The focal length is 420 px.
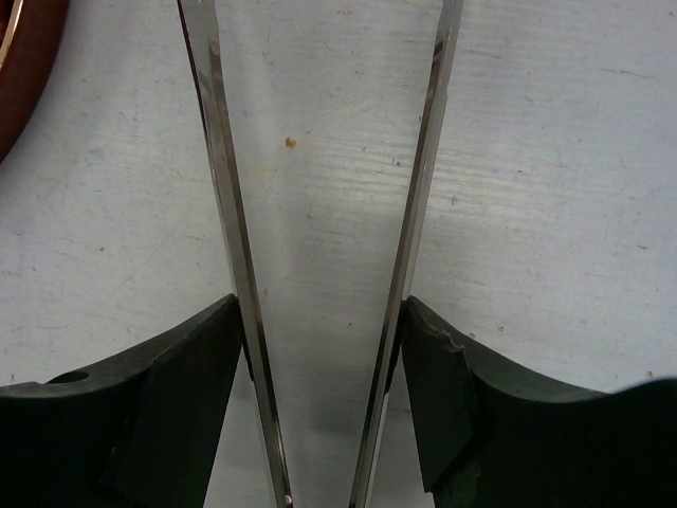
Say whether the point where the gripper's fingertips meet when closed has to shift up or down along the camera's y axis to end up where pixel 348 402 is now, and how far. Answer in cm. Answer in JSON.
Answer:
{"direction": "down", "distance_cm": 3.9}

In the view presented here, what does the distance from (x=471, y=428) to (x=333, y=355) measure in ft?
0.30

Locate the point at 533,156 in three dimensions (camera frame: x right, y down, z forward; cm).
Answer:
(6.9, -3.7, 14.5)

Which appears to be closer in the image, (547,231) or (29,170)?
(547,231)

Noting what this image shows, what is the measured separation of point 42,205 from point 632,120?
227mm

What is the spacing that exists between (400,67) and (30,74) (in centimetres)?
13.6

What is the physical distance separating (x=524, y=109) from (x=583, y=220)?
44 millimetres

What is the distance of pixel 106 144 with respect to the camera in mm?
165

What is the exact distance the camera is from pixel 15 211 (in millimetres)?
172

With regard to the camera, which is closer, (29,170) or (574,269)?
(574,269)

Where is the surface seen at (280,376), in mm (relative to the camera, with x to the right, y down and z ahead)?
(-23, 46, 163)

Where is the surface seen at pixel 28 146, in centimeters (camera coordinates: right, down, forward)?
(-12.8, -4.7, 16.9)

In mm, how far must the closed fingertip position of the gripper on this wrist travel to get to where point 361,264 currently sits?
22

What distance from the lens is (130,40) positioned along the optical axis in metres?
0.16

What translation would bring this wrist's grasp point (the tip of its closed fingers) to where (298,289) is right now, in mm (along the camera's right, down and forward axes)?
(-9, -5, 10)

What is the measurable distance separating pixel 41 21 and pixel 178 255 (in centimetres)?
9.4

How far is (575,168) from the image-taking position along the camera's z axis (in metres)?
0.14

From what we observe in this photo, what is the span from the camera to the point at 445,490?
8.9cm

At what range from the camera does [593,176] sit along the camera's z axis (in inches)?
5.64

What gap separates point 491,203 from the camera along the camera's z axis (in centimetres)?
14.8

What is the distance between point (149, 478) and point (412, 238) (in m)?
0.11

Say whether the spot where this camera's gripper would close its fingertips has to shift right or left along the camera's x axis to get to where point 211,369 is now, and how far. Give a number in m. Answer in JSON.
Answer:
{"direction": "left", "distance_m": 0.029}

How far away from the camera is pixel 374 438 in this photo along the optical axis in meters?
0.16

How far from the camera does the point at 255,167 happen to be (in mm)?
158
